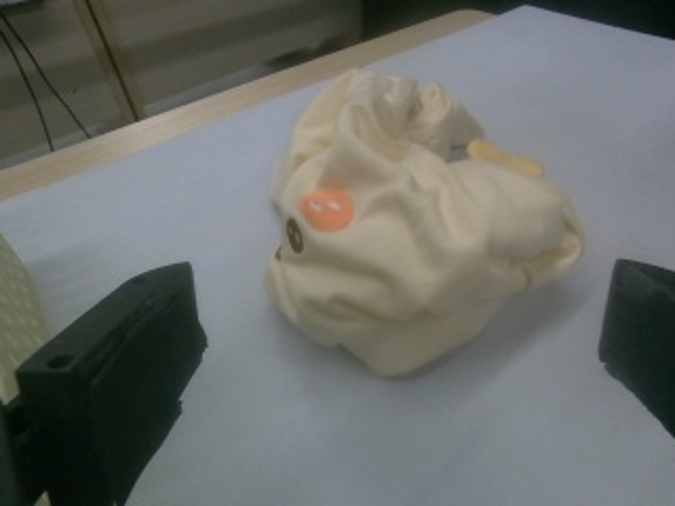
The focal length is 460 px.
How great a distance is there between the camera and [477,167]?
0.716 ft

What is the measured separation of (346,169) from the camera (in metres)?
0.21

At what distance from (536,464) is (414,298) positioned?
85mm

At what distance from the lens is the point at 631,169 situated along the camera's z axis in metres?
0.33

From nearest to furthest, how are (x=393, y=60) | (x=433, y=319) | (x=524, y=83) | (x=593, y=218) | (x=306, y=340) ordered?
1. (x=433, y=319)
2. (x=306, y=340)
3. (x=593, y=218)
4. (x=524, y=83)
5. (x=393, y=60)

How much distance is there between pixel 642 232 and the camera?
0.28 metres

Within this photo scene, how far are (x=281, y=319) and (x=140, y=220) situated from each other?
145 millimetres

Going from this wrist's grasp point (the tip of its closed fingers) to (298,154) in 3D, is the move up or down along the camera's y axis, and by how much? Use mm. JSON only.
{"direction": "up", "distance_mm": 69}

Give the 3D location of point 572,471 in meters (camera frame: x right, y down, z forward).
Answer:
(0.095, 0.089, 0.181)

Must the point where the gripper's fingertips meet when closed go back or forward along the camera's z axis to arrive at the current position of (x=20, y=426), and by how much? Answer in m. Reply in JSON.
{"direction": "back", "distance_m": 0.051}

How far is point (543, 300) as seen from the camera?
0.804ft

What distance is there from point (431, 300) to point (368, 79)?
160 millimetres

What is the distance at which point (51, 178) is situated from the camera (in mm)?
411

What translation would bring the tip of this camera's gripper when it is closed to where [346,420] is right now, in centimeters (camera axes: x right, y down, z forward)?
(-1.0, 6.8, 9.2)

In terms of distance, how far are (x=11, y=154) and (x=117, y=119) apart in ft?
0.97

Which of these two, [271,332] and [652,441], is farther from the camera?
[271,332]

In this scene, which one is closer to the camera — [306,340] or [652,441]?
[652,441]

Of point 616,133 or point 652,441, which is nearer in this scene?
point 652,441

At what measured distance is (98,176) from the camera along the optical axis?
0.37m

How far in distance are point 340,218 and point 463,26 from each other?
0.53m

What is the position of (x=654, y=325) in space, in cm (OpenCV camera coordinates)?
(5.4, 1.2, 7.6)

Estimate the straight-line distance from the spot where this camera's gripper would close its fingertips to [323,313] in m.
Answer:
0.09

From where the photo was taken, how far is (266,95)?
501 mm

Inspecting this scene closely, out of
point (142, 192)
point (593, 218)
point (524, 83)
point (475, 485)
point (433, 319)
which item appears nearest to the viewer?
point (475, 485)

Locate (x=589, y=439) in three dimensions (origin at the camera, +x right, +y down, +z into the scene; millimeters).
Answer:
(107, 79, 189)

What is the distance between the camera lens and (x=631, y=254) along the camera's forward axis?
264mm

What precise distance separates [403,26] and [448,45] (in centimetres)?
107.1
